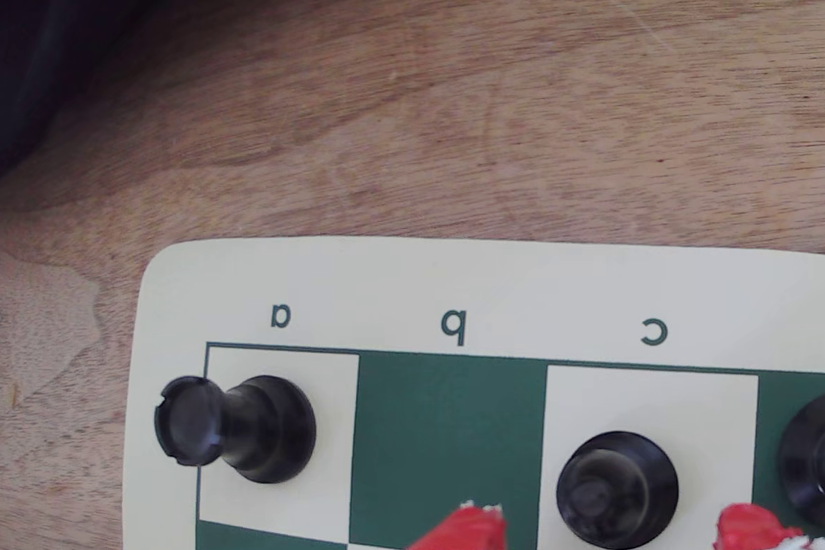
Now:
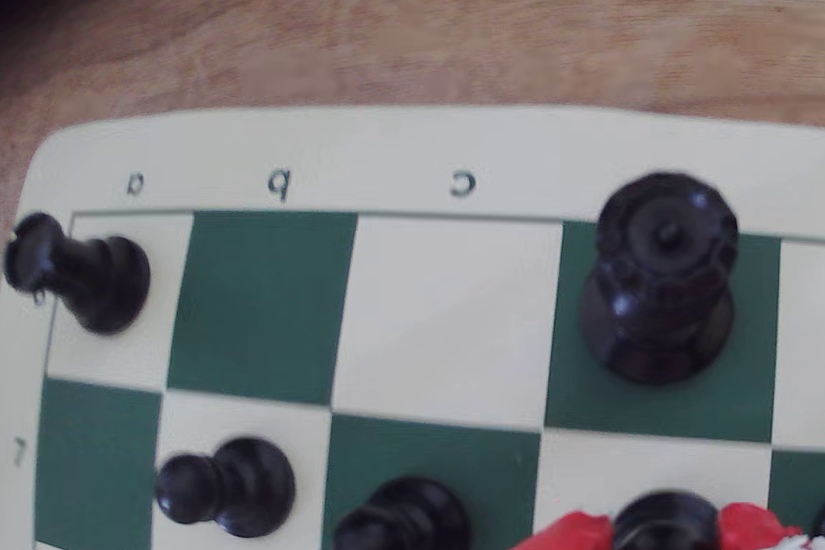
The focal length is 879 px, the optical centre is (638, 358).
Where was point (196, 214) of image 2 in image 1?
[362, 356]
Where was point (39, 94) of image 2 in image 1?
[136, 198]
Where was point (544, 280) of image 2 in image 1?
[741, 430]
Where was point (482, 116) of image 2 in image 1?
[665, 259]
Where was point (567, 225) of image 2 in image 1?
[762, 376]
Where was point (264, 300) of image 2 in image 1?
[451, 448]
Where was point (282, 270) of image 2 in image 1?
[469, 419]
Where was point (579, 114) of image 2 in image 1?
[763, 257]
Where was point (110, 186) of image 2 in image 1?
[249, 316]
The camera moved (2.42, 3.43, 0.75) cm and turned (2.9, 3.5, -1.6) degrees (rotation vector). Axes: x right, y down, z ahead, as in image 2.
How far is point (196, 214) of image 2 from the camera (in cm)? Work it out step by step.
Same point in image 1: (362, 356)
Lens distortion: too large to triangulate
Depth by eye ≈ 15.0 cm
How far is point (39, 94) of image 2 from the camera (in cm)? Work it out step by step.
Same point in image 1: (136, 198)
Lens distortion: too large to triangulate
Depth by eye ≈ 15.8 cm
